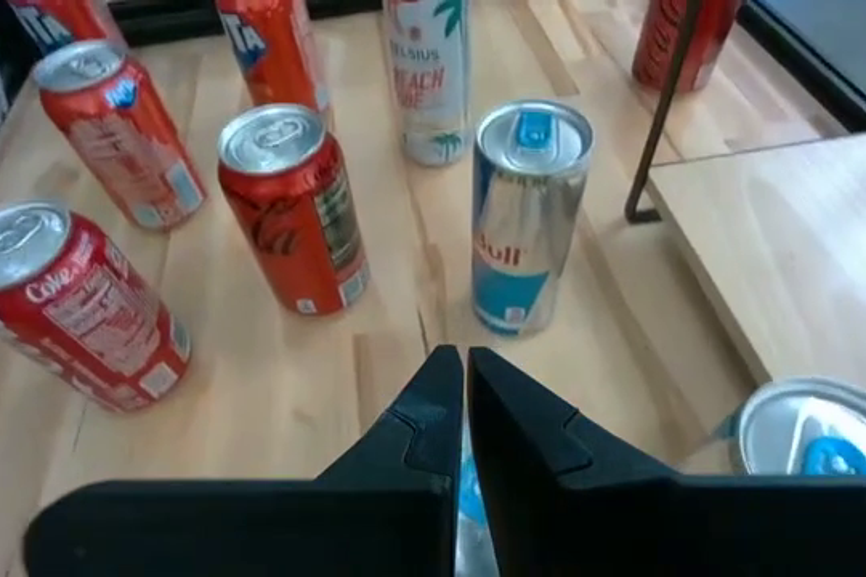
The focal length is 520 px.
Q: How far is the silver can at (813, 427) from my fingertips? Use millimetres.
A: 108 mm
